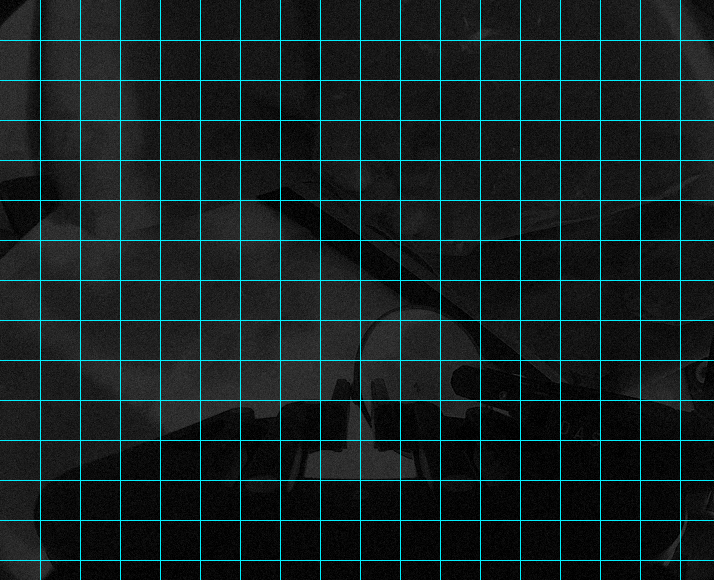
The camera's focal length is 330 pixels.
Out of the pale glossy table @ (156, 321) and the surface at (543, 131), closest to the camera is the surface at (543, 131).
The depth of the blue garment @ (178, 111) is 18.0 centimeters.
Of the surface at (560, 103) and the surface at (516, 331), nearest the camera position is the surface at (560, 103).
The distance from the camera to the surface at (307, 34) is 16.2 centimeters.
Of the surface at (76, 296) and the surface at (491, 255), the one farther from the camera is the surface at (491, 255).
